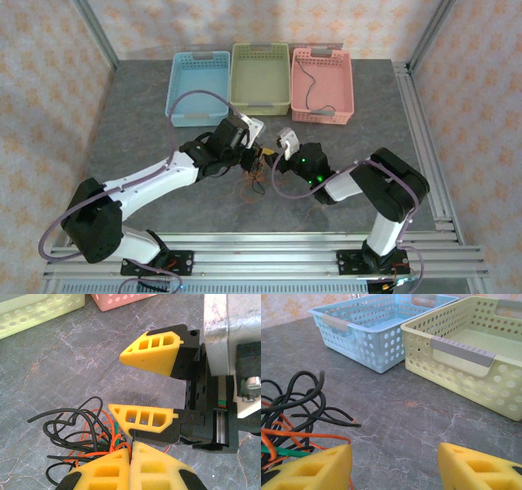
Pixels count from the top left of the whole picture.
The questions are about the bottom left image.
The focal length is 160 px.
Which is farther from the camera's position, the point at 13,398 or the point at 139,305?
the point at 139,305

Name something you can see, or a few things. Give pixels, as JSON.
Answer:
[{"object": "cables", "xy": [81, 424]}]

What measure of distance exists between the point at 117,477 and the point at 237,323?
76mm

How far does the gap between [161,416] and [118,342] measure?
0.19 meters

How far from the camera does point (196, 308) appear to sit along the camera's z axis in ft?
1.09

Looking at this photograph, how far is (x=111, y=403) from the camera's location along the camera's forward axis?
0.24 meters

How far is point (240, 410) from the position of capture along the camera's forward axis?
11.9 cm

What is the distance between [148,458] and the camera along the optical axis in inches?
2.72

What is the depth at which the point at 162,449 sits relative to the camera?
0.23 meters

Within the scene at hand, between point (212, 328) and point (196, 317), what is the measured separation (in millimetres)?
305

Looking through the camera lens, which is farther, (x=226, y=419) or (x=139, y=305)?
(x=139, y=305)

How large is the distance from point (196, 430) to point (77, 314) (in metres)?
0.27

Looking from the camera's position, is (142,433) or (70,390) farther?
(70,390)

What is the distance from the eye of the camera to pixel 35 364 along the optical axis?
236 mm

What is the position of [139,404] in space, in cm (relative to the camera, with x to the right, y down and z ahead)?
(1.7, 1.9, 24.7)

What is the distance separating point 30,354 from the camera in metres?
0.24

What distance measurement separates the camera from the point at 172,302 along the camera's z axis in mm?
325

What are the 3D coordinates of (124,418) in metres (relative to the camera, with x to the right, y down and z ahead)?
(-0.003, 0.022, 0.134)
